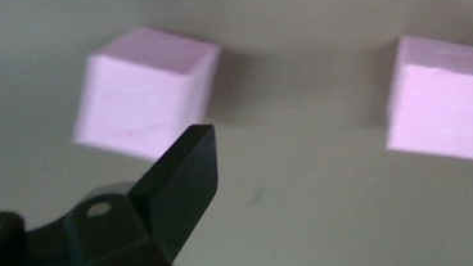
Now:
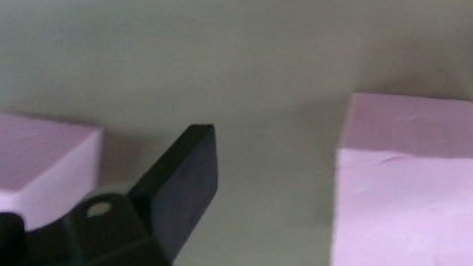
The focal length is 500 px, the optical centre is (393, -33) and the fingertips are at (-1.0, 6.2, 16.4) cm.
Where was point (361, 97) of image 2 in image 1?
[410, 38]
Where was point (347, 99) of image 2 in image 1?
[398, 40]
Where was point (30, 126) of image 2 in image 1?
[169, 38]
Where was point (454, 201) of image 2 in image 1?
out of view
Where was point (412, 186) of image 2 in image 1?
[449, 91]
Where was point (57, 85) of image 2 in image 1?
[190, 12]
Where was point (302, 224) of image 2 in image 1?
[356, 126]
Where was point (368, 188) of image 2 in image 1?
[420, 91]
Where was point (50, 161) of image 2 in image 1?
[197, 61]
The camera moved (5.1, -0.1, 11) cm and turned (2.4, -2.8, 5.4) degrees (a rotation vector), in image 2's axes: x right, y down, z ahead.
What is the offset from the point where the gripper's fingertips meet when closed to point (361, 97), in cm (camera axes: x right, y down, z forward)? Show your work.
In image 1: (410, 38)
Lens distortion: small
Without the rotation = (410, 38) rotated by (-2.4, 2.8, -5.4) degrees = (442, 57)
Disparity in x = 442 - 361 = 81 px
Pixels from centre = 442 - 393 = 49 px
Depth = (focal length · move right - pixels from centre · move ahead) / disparity = (500 · 5.1 - 49 · 11) / 81 = (2550 - 539) / 81 = 2011 / 81 = 24.8 cm
Right of the camera = (x - centre x) · depth / focal length = (361 - 393) · 24.8 / 500 = -1.6 cm
Down from the camera = (y - centre y) · depth / focal length = (97 - (-33)) · 24.8 / 500 = 6.4 cm
From the fingertips = (right, down, depth) - fingertips = (-1.6, 6.4, 24.8) - (-1.0, 6.2, 16.4) = (-0.6, 0.2, 8.4) cm
Between the fingers? no
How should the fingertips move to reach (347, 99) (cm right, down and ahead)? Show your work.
In image 1: (398, 40)
Lens distortion: small
Without the rotation = (398, 40) rotated by (-2.4, 2.8, -5.4) degrees = (430, 60)
Disparity in x = 430 - 347 = 83 px
Pixels from centre = 430 - 393 = 37 px
Depth = (focal length · move right - pixels from centre · move ahead) / disparity = (500 · 5.1 - 37 · 11) / 83 = (2550 - 407) / 83 = 2143 / 83 = 25.8 cm
Right of the camera = (x - centre x) · depth / focal length = (347 - 393) · 25.8 / 500 = -2.4 cm
Down from the camera = (y - centre y) · depth / focal length = (99 - (-33)) · 25.8 / 500 = 6.8 cm
From the fingertips = (right, down, depth) - fingertips = (-2.4, 6.8, 25.8) - (-1.0, 6.2, 16.4) = (-1.4, 0.6, 9.4) cm
Between the fingers? no
